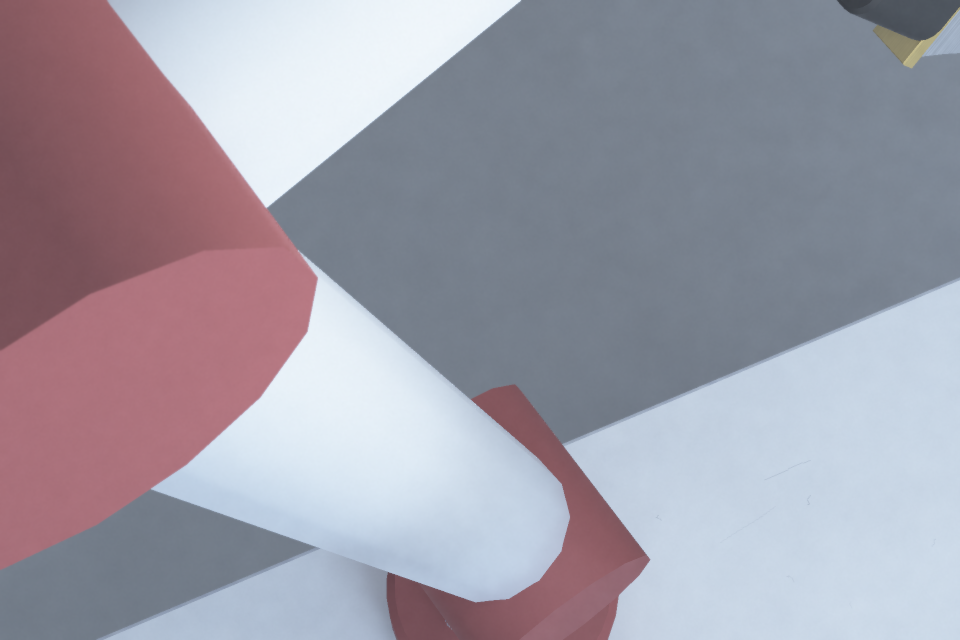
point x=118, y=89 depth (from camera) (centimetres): 27
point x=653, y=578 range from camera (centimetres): 88
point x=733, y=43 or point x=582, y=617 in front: point x=582, y=617
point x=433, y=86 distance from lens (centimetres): 188
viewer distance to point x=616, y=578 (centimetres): 73
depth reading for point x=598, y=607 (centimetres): 77
